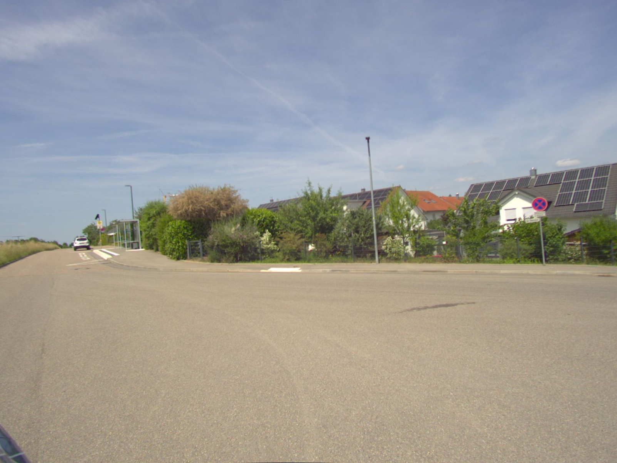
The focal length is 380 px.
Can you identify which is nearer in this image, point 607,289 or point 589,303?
point 589,303

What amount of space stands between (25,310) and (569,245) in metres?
23.1

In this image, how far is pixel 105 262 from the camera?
79.5 feet

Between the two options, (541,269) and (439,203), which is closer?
(541,269)

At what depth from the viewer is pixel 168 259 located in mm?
23357

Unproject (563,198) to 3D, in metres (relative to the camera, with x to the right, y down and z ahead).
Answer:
(20.63, -2.59, 32.22)

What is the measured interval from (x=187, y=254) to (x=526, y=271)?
56.4ft

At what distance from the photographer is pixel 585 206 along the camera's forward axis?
1191 inches

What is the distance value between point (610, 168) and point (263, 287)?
34.2 metres

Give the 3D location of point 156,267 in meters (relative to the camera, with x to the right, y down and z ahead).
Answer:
(-8.09, 1.86, 20.07)

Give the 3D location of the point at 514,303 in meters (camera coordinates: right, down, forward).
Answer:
(4.51, 1.53, 8.70)

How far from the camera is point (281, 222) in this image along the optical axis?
24.2 m

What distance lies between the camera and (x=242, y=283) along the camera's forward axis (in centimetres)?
1319

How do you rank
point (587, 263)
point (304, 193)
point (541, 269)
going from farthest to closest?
point (304, 193), point (587, 263), point (541, 269)

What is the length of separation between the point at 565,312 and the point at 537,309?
1.51 ft

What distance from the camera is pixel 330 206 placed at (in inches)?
943

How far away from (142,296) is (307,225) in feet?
49.2

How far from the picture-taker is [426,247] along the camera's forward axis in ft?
66.0

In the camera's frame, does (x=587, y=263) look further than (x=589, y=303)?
Yes

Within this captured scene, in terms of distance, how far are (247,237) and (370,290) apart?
1135cm

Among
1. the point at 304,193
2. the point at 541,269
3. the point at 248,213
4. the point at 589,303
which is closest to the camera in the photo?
the point at 589,303

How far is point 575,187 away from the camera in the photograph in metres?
32.9

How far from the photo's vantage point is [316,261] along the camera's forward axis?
2057 cm
